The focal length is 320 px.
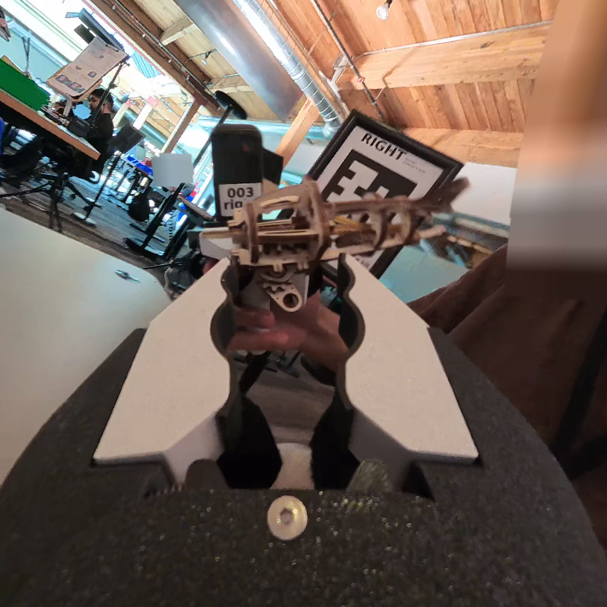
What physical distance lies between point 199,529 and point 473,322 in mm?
379

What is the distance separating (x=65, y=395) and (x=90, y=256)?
1.061 feet

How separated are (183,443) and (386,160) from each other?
0.665m

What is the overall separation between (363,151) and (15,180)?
3.306 m

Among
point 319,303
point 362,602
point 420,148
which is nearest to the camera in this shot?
point 362,602

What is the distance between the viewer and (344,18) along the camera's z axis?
355.7 centimetres

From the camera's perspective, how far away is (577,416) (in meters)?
0.289

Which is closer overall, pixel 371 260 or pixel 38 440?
pixel 38 440

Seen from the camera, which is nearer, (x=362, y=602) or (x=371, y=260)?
(x=362, y=602)

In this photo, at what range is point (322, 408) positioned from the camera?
2.397m

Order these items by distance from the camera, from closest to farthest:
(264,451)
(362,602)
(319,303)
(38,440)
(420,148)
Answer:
(362,602), (38,440), (264,451), (319,303), (420,148)

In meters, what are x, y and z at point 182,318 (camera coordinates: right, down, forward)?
(-0.037, 0.004, 0.096)

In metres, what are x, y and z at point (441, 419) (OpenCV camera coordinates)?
(0.029, 0.024, 0.071)

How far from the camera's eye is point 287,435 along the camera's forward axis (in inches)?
67.94

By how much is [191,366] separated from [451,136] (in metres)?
4.981

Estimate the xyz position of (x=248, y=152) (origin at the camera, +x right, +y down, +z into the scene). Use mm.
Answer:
(-48, -131, 274)

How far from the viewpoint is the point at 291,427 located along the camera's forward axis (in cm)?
185.8

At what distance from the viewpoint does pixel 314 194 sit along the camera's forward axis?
5.60 inches

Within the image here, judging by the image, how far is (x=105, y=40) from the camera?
1923 millimetres

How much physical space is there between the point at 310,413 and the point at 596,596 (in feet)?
7.403

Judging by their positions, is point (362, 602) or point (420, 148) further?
point (420, 148)

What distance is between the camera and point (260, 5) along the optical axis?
9.848 ft

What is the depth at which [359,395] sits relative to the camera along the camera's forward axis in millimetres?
75
